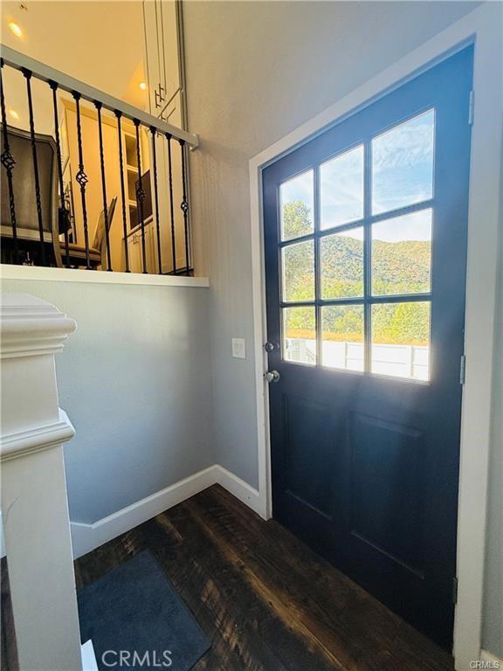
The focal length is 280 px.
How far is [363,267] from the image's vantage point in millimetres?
1111

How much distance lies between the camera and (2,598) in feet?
2.05

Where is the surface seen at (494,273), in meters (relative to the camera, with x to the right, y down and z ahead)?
(0.68, -0.17, 0.79)

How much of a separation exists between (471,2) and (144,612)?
2333 millimetres

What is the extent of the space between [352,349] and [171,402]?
3.76 feet

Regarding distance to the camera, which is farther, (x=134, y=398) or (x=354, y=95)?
(x=134, y=398)

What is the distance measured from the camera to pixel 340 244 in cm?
119

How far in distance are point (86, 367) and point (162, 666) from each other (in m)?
1.20

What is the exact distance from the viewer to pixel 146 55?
8.00ft

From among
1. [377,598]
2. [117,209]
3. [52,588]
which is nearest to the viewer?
[52,588]

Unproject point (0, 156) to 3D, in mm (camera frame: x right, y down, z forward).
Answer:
(-1201, -855, 1349)

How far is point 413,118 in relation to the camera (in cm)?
93

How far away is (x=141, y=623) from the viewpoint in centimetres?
111

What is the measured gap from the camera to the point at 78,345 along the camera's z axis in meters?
1.39

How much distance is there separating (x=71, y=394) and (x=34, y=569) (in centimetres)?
98

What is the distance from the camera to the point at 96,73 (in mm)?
3494

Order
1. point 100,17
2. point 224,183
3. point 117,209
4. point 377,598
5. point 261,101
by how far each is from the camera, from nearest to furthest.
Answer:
point 377,598, point 261,101, point 224,183, point 100,17, point 117,209

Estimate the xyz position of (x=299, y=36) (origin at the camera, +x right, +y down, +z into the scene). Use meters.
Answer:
(0.21, -1.28, 1.21)

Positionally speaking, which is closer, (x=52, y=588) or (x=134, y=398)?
(x=52, y=588)

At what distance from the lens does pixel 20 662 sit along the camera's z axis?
54cm

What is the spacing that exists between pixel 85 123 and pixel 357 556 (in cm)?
504

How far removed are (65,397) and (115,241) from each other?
3274 mm

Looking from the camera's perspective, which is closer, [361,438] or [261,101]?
[361,438]
